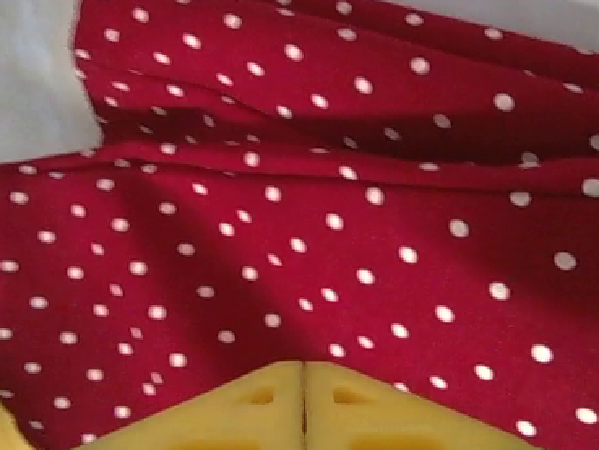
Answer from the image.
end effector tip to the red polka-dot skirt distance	5.5 centimeters.
